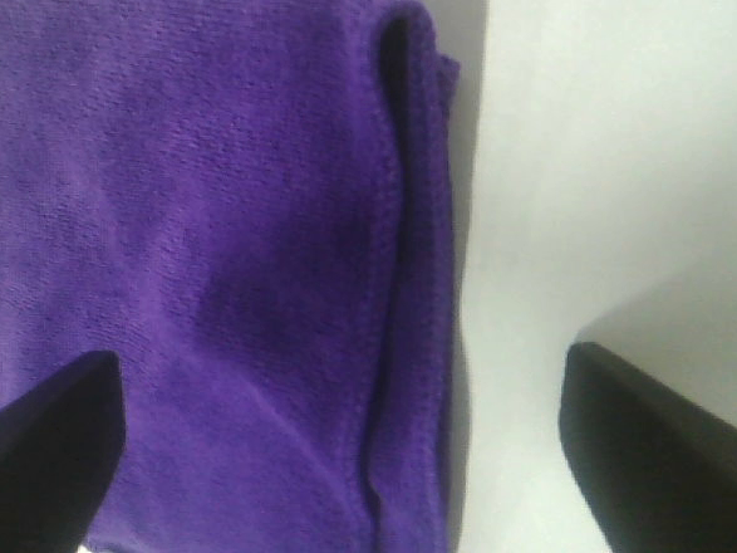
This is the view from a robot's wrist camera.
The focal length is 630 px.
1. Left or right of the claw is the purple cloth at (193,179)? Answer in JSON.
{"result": "left"}
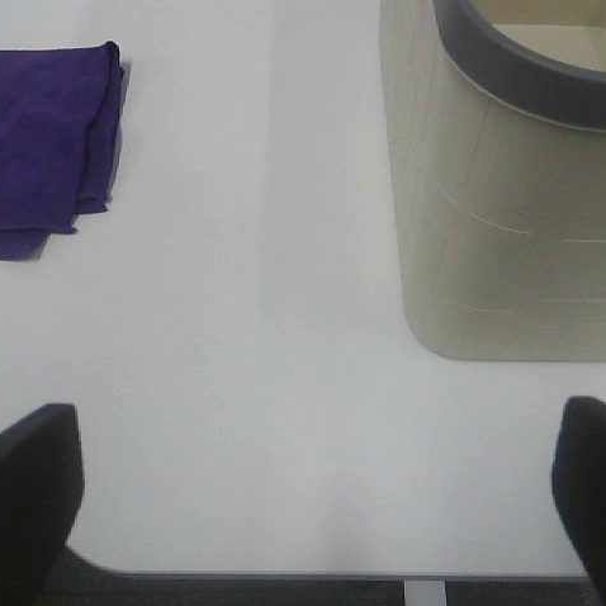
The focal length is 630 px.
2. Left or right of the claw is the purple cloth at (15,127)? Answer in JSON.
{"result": "left"}
